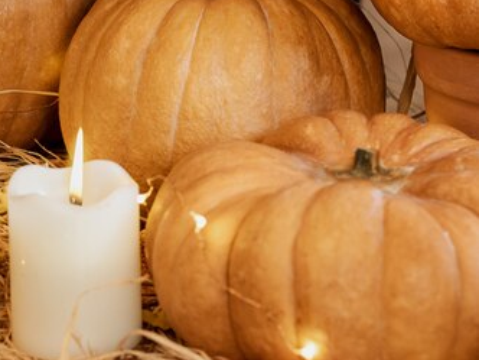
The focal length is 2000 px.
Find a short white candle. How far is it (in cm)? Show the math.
Location: (74, 260)
Endpoints: (74, 356), (87, 162)
Size in the image = √((87 - 74)² + (356 - 162)²) = 194 px
Real size ≈ 10.3 cm
Distance = focal length · real size / size in the image = 2000 · 10.3 / 194 = 106.2 cm
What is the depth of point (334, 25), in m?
1.206
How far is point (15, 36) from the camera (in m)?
1.293
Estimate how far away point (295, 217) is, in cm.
102.5
